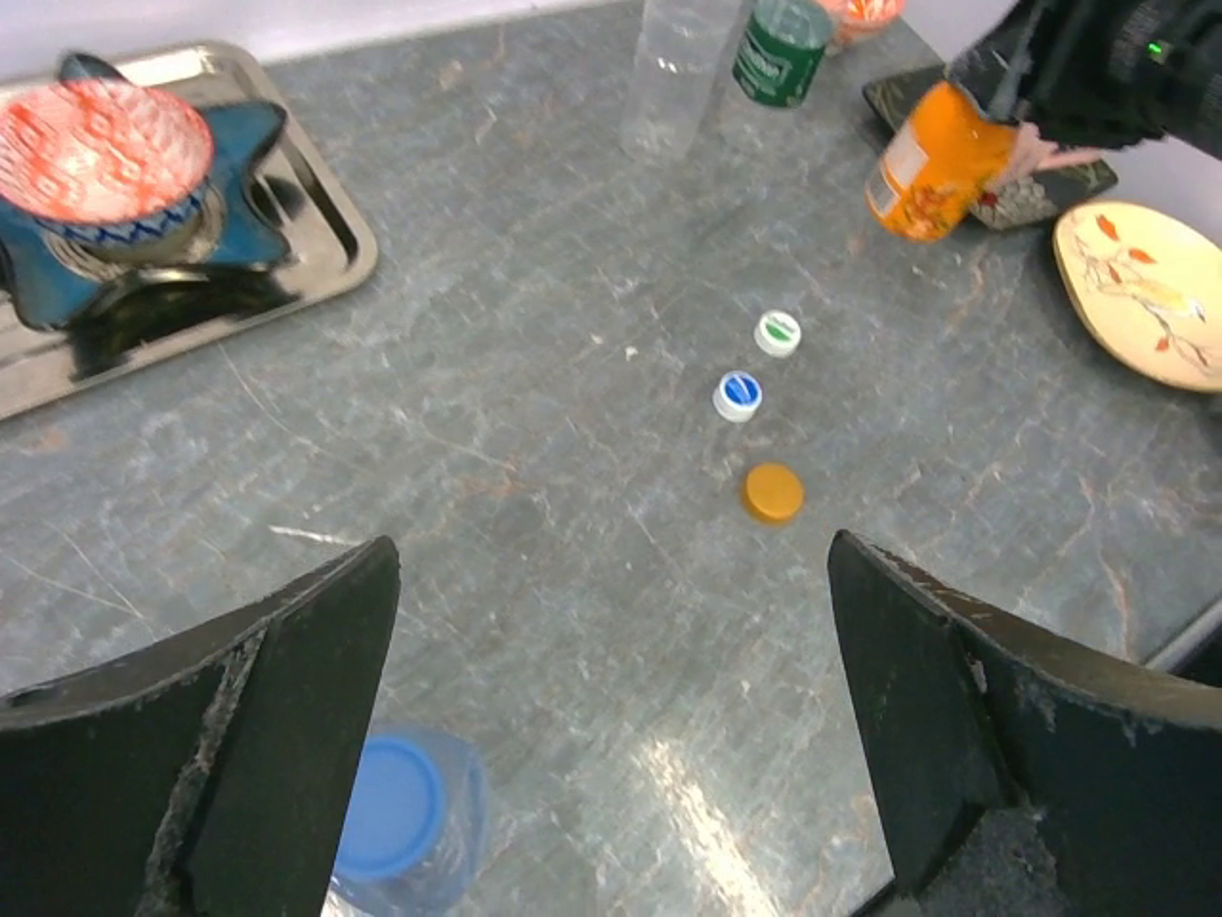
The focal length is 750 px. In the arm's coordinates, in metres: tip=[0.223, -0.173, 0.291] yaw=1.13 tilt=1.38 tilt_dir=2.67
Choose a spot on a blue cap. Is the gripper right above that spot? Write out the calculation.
Blue cap: pixel (405, 826)
Where the gripper would land: (520, 748)
Gap right in the image ≈ -0.039 m
Gap up in the image ≈ -0.047 m
Image right, in the arm's axes = (cos(yaw), sin(yaw)) = (cos(1.13), sin(1.13)) = (0.427, 0.904)
Image up, in the arm's axes = (-sin(yaw), cos(yaw)) = (-0.904, 0.427)
Move = gap right × image right + gap up × image up = -0.039 × (0.427, 0.904) + (-0.047) × (-0.904, 0.427) = (0.026, -0.055) m
Goal = tip + move = (0.223, -0.173) + (0.026, -0.055) = (0.249, -0.228) m
Distance to move = √(0.026² + (-0.055)²) = 0.061 m
Lined up (within 0.02 m)? 0.061 ≥ 0.02, so no
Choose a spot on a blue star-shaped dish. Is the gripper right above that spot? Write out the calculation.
Blue star-shaped dish: pixel (52, 295)
Where the gripper would land: (520, 748)
Gap right in the image ≈ -0.280 m
Gap up in the image ≈ 0.226 m
Image right, in the arm's axes = (cos(yaw), sin(yaw)) = (cos(1.13), sin(1.13)) = (0.427, 0.904)
Image up, in the arm's axes = (-sin(yaw), cos(yaw)) = (-0.904, 0.427)
Move = gap right × image right + gap up × image up = -0.280 × (0.427, 0.904) + 0.226 × (-0.904, 0.427) = (-0.324, -0.157) m
Goal = tip + move = (0.223, -0.173) + (-0.324, -0.157) = (-0.101, -0.330) m
Distance to move = √((-0.324)² + (-0.157)²) = 0.360 m
Lined up (within 0.02 m)? 0.360 ≥ 0.02, so no
